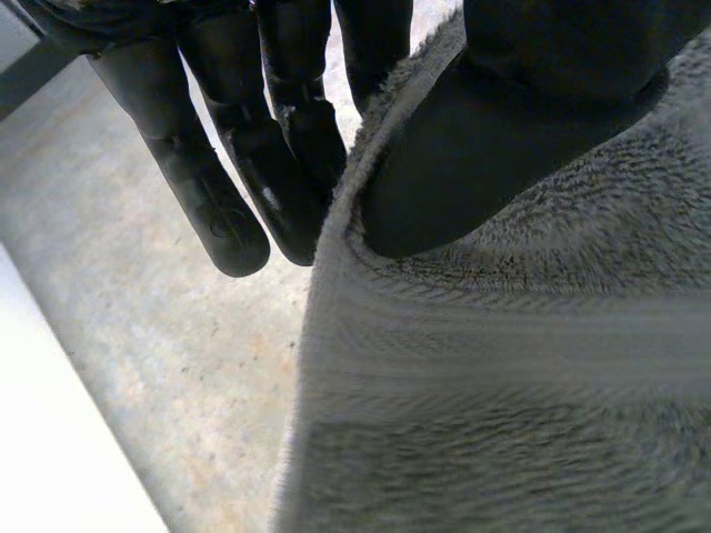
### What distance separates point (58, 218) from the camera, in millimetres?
Around 865 millimetres

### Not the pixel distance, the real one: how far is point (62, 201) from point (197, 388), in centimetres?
Around 51.0 centimetres

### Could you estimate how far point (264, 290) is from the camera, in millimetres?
Around 696 millimetres

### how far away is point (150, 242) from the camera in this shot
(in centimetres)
Around 78.3 centimetres

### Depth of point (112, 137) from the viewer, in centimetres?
Around 87.8 centimetres

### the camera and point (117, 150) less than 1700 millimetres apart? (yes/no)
Yes

